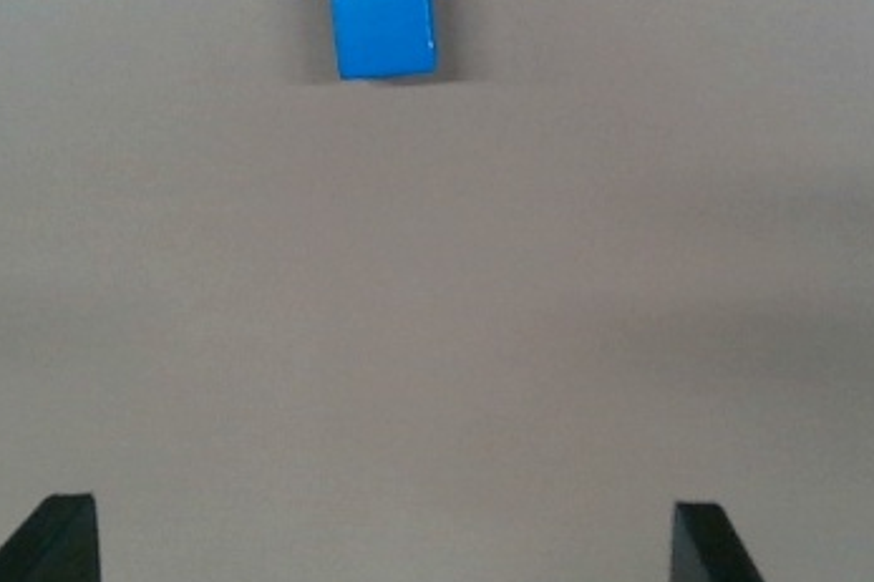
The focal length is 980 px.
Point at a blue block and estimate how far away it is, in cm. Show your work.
Position in the image: (384, 16)
Edge pixels: (335, 32), (433, 23)
Size in the image = √((433 − 335)² + (32 − 23)²) = 98 px
Physical size ≈ 5.0 cm
Distance = focal length × physical size / size in the image = 980 × 5.0 / 98 = 50.0 cm
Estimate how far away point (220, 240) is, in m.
0.57
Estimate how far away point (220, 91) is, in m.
0.56
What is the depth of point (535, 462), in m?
0.60
